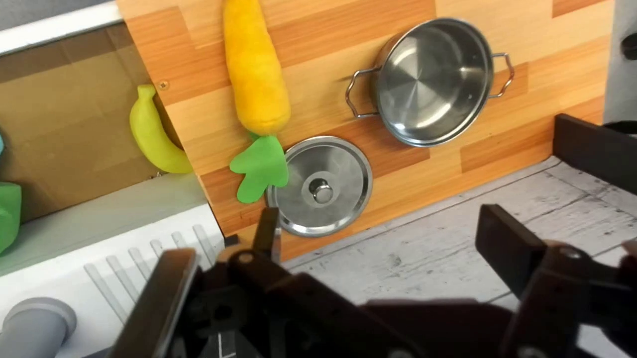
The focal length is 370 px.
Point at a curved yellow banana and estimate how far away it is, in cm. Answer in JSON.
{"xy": [159, 137], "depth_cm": 35.1}
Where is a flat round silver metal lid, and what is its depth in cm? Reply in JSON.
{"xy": [325, 174], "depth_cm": 32.0}
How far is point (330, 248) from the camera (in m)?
0.347
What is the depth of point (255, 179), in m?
0.296
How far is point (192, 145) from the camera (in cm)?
28.5
